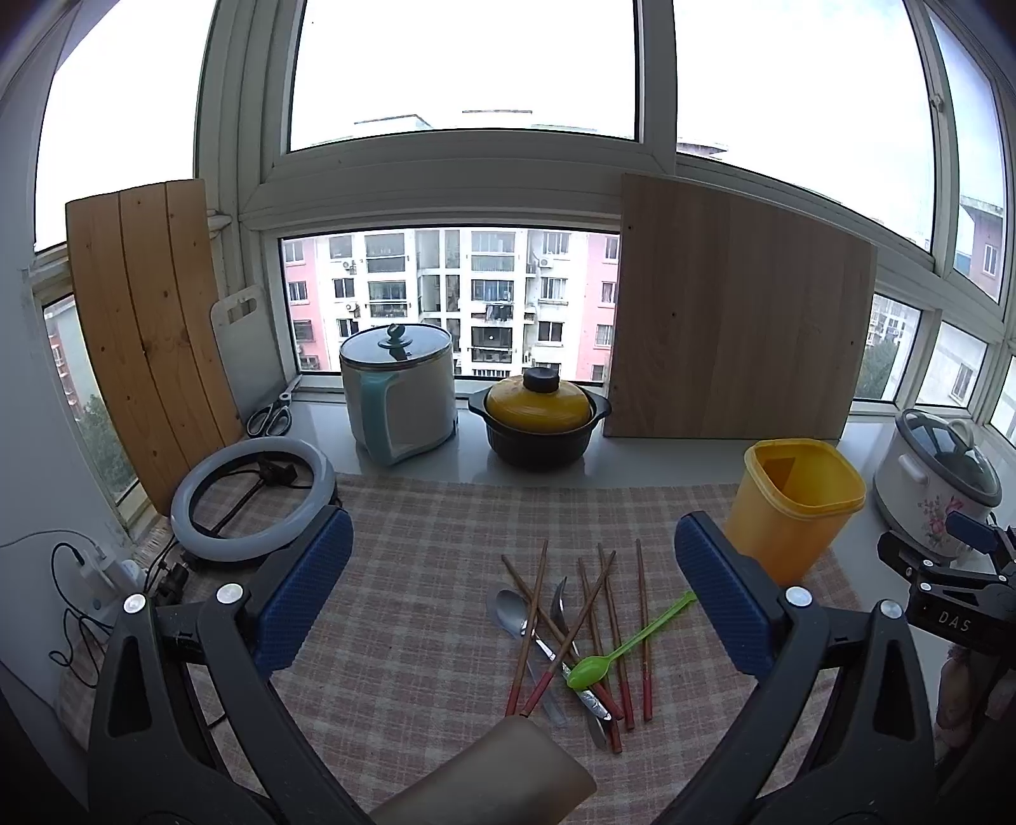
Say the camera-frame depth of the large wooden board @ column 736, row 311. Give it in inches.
It's about 21.0in away.
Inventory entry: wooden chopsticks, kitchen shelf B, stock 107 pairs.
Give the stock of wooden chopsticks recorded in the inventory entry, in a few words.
107 pairs
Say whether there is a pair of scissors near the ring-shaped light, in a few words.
Yes, there is.
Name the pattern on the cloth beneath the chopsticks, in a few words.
A checked plaid pattern
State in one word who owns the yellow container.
Unknown
